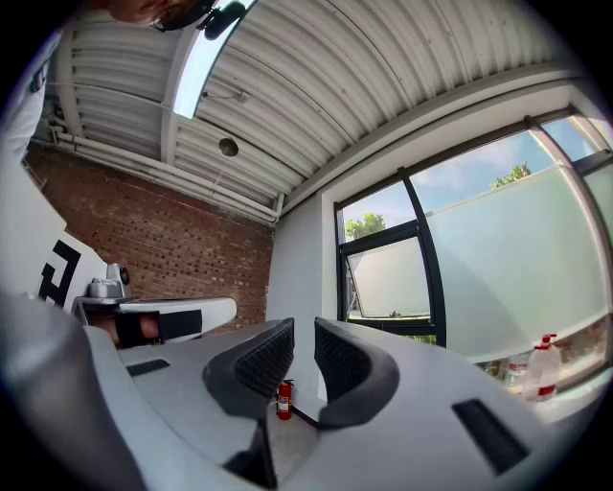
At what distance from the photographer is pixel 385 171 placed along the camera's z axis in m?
1.385

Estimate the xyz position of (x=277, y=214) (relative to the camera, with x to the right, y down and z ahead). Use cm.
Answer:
(-44.8, -48.5, 213.7)

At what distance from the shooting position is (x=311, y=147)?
1512mm

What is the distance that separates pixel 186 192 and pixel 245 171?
90.6cm

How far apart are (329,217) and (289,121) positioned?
3.863ft

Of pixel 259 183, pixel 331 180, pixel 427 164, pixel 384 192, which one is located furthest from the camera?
pixel 259 183

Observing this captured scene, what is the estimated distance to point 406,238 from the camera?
1.182 m

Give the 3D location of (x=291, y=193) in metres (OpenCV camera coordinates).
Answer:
(-0.239, -0.832, 2.183)

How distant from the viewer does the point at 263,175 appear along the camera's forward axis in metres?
1.867

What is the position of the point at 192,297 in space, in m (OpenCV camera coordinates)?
(-1.397, 0.624, 1.439)

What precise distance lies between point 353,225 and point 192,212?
217.8 centimetres

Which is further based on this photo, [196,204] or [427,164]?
[196,204]

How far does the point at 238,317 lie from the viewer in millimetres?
1743

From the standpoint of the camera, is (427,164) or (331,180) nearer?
(427,164)

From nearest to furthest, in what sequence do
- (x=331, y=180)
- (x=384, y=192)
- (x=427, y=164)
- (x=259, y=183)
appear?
(x=427, y=164) < (x=384, y=192) < (x=331, y=180) < (x=259, y=183)

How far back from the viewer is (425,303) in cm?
112.1

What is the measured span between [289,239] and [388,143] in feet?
5.573

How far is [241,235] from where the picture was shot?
2115mm

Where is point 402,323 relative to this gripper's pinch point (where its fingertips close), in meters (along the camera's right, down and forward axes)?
(0.786, 0.575, 0.865)

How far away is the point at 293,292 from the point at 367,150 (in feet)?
5.858

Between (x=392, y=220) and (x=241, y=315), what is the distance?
7.234 feet

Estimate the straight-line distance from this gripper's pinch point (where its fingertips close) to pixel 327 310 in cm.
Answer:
136.5

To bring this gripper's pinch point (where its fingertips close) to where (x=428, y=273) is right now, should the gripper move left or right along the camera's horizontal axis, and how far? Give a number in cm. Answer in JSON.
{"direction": "right", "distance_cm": 95.6}

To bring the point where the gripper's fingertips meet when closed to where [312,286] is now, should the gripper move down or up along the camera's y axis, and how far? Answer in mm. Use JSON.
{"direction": "down", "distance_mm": 361}

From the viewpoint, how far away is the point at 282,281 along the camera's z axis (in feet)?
6.366

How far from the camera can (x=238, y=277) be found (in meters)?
1.917

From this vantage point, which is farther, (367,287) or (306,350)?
(367,287)
